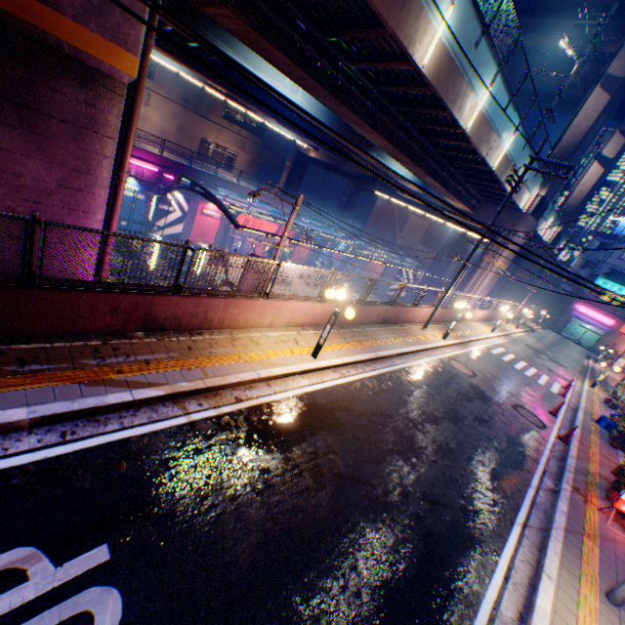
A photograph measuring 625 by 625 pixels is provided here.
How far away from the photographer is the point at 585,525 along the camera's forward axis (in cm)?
781

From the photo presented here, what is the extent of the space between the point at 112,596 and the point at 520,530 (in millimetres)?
7909

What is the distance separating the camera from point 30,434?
4.48 meters

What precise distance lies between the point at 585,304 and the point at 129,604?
2444 inches

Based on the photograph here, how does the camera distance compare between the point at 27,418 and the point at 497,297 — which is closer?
the point at 27,418

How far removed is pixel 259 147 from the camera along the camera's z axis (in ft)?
171

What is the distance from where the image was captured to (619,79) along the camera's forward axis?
22.2m

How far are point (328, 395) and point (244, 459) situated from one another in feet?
10.8

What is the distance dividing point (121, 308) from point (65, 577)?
4.48m

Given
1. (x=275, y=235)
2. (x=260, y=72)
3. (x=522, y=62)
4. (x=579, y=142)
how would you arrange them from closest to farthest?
1. (x=260, y=72)
2. (x=275, y=235)
3. (x=579, y=142)
4. (x=522, y=62)

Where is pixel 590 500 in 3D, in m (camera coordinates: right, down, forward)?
(7.95, 5.38, 8.95)

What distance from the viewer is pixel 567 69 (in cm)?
3228

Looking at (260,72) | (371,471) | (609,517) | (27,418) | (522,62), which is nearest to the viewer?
(27,418)

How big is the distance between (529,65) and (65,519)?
50553 millimetres

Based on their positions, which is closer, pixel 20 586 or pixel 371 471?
pixel 20 586

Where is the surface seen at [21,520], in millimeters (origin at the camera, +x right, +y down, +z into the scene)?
(-3392, 2434, 3648)

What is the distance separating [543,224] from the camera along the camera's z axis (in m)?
31.9

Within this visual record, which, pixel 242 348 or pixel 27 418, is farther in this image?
pixel 242 348

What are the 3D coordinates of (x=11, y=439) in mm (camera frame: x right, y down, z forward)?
(-4161, 1760, 4316)

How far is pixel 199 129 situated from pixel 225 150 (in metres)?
6.24

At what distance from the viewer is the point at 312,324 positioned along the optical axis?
11.3 m

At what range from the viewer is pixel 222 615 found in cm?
366

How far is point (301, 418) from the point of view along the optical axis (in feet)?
23.6
